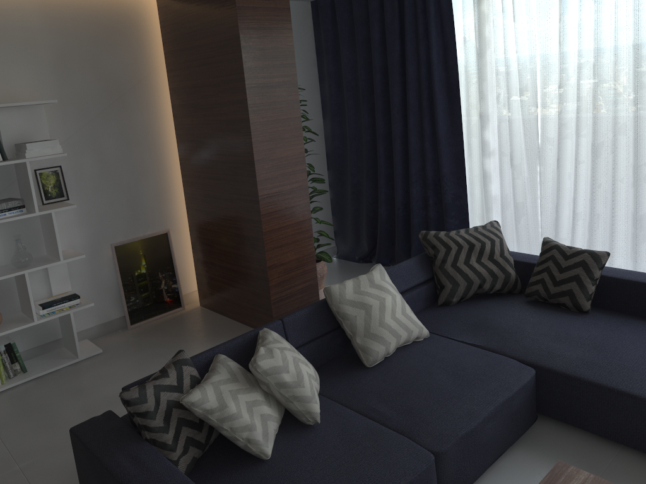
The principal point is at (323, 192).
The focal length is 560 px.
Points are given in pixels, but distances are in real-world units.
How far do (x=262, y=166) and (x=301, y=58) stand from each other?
1880 mm

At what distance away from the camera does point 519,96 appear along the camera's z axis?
4.09 m

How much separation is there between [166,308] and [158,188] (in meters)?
1.00

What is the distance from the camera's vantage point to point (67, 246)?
410cm

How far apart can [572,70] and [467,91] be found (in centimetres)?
81

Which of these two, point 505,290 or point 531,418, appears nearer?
point 531,418

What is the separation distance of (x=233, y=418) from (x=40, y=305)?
89.8 inches

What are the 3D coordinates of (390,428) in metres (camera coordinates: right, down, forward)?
(0.29, 0.99, 2.35)

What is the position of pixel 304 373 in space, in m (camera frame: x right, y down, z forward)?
(-0.08, 0.80, 2.45)

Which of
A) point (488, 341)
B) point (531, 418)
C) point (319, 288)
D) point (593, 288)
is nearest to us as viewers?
point (531, 418)

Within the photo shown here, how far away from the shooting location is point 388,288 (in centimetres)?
305

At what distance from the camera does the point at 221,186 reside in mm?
4146

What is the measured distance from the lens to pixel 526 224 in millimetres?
4276

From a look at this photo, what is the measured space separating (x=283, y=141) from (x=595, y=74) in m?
2.12

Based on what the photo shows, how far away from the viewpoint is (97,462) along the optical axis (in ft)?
6.60

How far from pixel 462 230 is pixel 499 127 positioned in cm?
104

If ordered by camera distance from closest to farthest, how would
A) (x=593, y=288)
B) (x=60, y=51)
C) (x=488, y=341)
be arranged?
(x=488, y=341) → (x=593, y=288) → (x=60, y=51)

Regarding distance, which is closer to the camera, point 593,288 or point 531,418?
point 531,418

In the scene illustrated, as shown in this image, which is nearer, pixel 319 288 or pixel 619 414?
pixel 619 414

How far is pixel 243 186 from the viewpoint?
3.93 metres

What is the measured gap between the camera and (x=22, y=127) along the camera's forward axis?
150 inches

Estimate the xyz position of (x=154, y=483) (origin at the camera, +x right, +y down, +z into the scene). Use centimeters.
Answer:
(-55, 96, 183)

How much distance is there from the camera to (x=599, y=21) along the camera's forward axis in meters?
3.57
